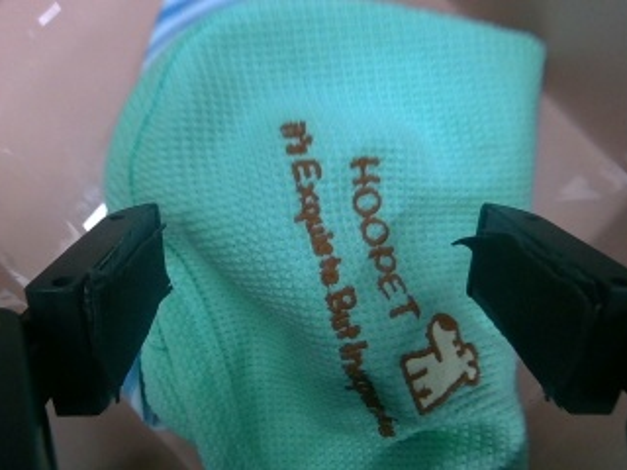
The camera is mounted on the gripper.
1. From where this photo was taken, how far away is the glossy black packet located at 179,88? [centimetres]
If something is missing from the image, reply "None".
None
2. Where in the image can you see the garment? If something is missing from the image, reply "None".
314,255
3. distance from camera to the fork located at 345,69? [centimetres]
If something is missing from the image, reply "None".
None
